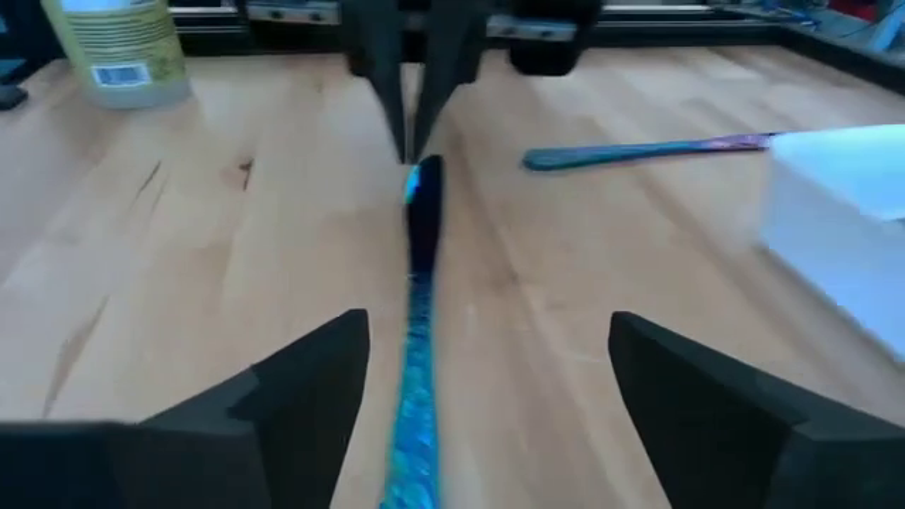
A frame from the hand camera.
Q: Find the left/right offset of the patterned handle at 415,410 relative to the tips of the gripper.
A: It comes to 22 millimetres left.
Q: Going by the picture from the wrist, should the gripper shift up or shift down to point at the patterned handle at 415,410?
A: Down, in its own frame.
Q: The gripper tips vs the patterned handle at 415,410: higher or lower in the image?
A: The gripper tips are higher in the image.
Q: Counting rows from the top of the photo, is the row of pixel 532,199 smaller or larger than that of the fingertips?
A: The row number is smaller for pixel 532,199.
